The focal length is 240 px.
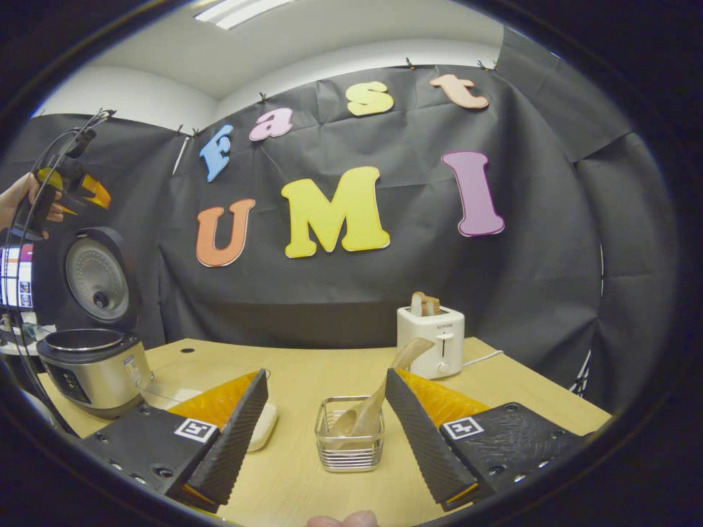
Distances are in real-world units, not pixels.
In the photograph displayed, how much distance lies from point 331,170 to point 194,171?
2.762 feet

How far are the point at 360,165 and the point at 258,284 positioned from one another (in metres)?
0.587

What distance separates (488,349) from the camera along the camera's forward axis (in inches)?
22.36

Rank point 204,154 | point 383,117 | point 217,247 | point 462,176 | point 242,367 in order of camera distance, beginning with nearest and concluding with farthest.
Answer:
point 242,367 < point 462,176 < point 383,117 < point 217,247 < point 204,154

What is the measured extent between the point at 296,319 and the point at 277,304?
0.292ft

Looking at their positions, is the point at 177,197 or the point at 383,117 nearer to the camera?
the point at 383,117

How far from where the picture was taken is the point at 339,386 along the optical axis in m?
0.461

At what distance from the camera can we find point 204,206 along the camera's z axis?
0.968 meters

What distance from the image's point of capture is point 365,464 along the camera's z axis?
0.620ft

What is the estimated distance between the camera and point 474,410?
7.9cm

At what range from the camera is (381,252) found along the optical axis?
708mm

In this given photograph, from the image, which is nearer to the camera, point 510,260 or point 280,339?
point 510,260

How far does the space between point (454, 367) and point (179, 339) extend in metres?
1.158

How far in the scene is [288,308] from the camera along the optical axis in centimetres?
77.0

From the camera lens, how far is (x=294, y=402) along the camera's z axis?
1.260 feet

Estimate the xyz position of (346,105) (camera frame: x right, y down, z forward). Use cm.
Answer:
(0.9, -76.9, 82.9)

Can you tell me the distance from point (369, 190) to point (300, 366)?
62.4 cm

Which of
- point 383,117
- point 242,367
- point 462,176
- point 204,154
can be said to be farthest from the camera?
point 204,154

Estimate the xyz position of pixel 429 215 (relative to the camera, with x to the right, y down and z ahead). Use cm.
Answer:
(22.8, -16.0, 66.8)

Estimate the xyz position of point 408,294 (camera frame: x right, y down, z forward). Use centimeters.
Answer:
(16.7, 9.9, 68.7)

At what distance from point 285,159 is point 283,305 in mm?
649

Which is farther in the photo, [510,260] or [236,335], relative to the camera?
[236,335]

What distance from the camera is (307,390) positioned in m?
0.440
